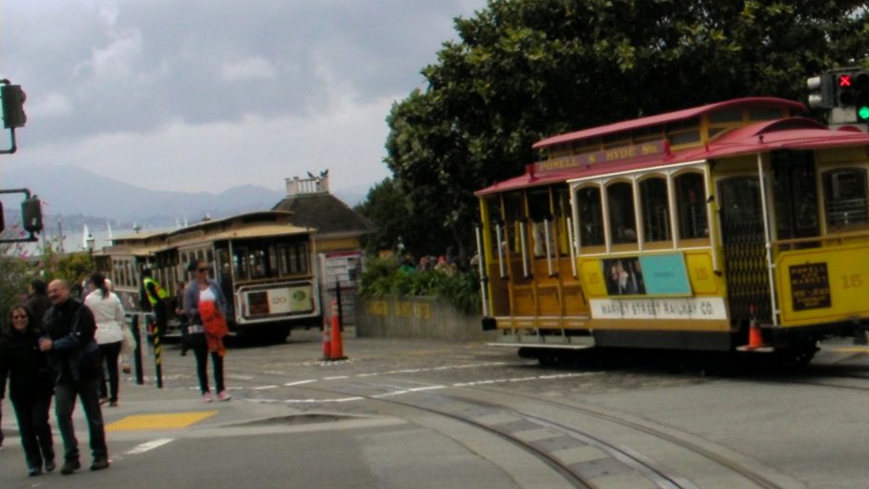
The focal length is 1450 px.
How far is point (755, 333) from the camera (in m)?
16.281
